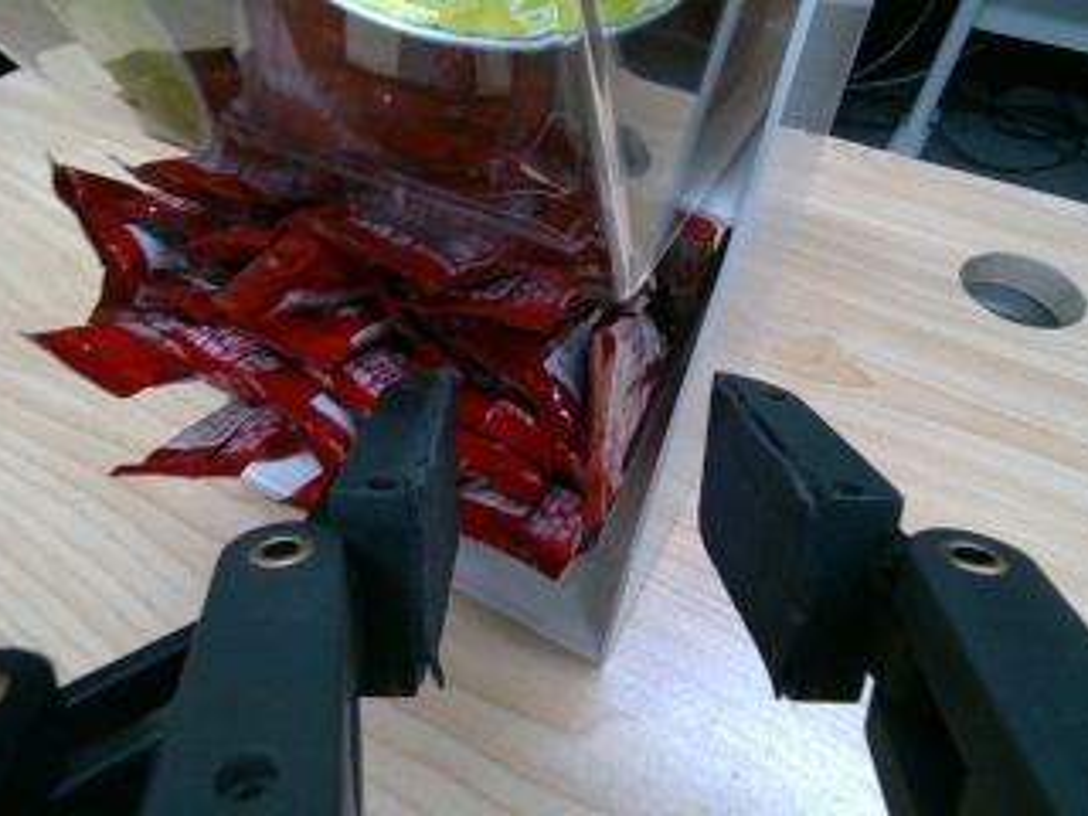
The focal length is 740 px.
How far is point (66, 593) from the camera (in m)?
0.22
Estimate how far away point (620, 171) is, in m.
0.09
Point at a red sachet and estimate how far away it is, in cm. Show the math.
Position in the image: (246, 433)
Endpoints: (143, 475), (285, 417)
Span in the image = √((285 - 143)² + (475 - 417)²) = 153 px
True span ≈ 2.7 cm
Depth = focal length × true span / span in the image = 740 × 2.7 / 153 = 13.1 cm
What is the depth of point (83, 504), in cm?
24.0
